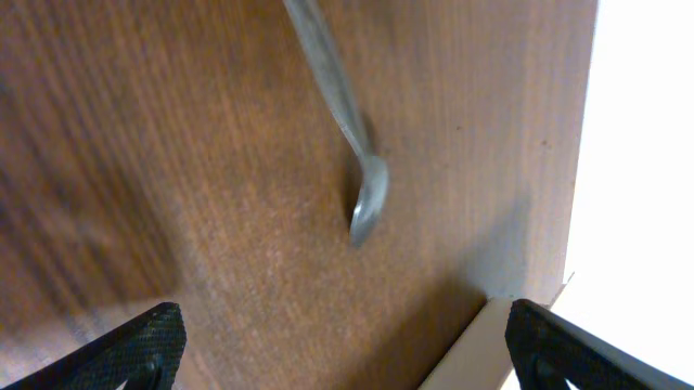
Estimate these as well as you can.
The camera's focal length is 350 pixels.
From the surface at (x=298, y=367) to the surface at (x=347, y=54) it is 128 millimeters.
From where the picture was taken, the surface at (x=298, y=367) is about 148 millimeters away.
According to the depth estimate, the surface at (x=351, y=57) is 131 millimeters from the camera.
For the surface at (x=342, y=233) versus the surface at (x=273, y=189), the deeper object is the surface at (x=342, y=233).
